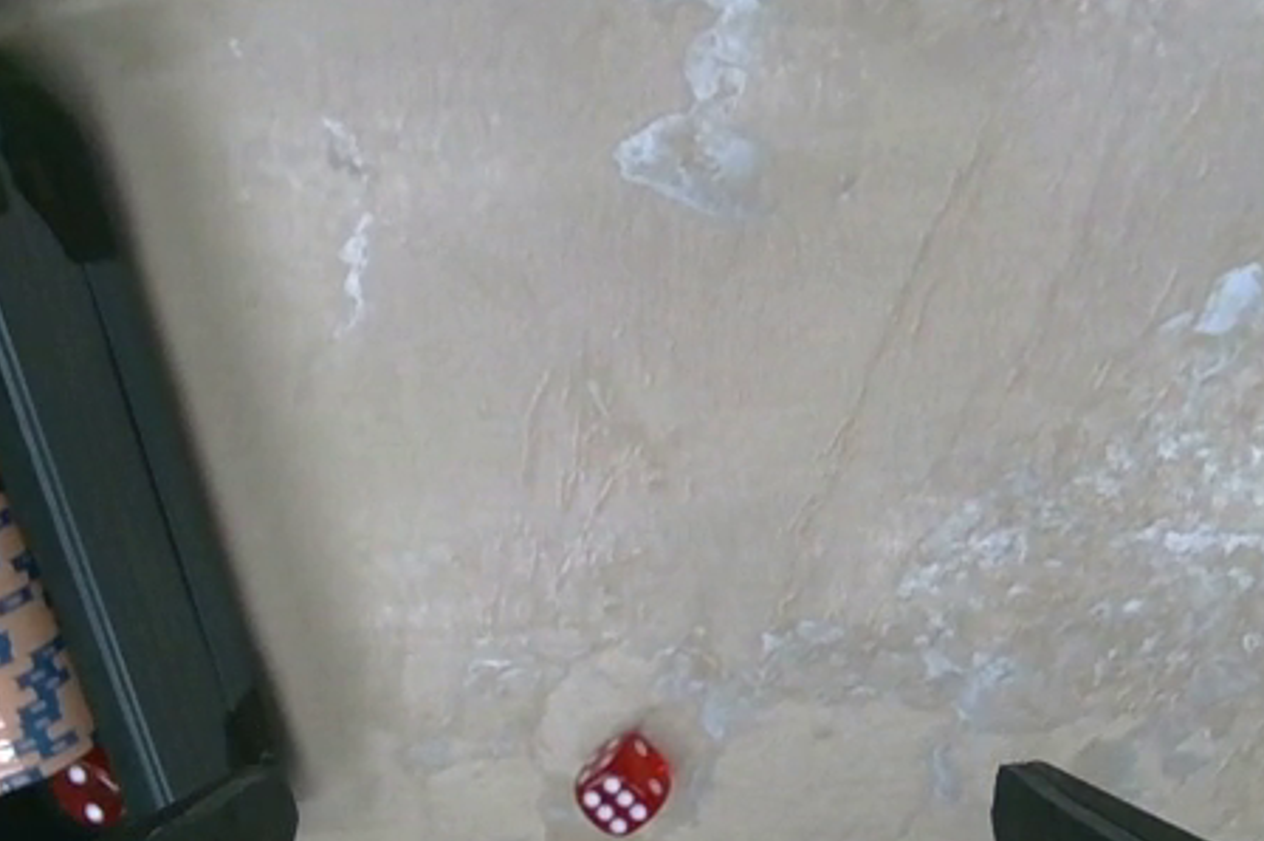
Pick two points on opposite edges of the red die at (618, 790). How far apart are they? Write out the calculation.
True size ≈ 2.4 cm
Edge pixels: (590, 819), (660, 749)
Apparent size = √((660 - 590)² + (819 - 749)²) = 99 px
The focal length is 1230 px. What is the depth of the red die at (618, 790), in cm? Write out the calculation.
Depth = focal length × true size / apparent size = 1230 × 2.4 / 99 = 29.8 cm
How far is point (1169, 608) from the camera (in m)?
0.27
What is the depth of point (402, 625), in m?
0.31
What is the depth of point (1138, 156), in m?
0.24
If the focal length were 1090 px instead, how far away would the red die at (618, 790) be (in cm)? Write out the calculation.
Depth = focal length × true size / apparent size = 1090 × 2.4 / 99 = 26.4 cm
